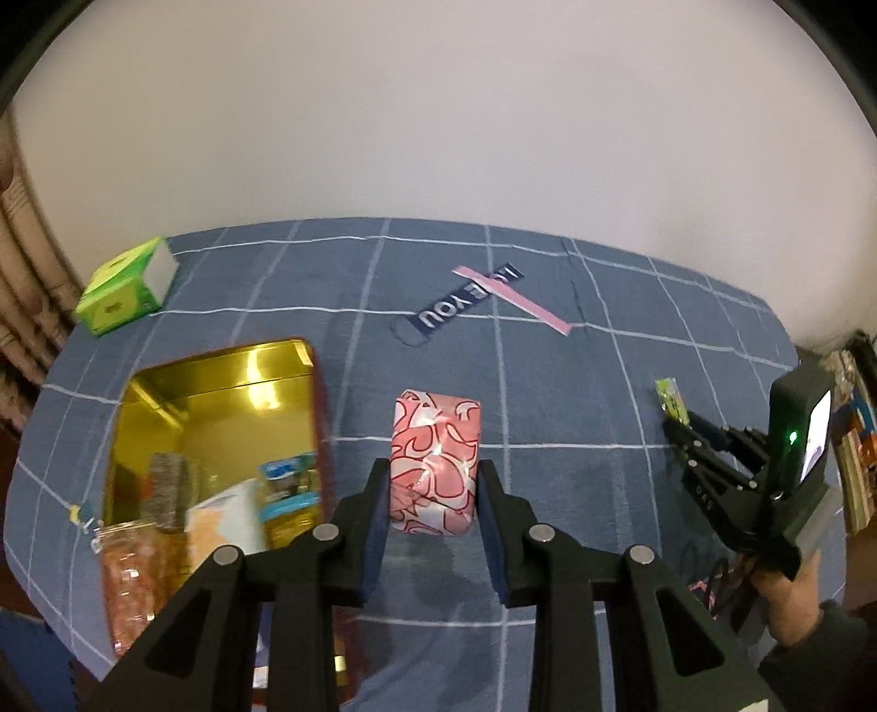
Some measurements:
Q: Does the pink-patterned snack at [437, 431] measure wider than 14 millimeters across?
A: Yes.
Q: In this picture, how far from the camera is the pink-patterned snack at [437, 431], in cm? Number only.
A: 11.6
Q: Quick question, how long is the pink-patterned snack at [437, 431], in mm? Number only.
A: 50
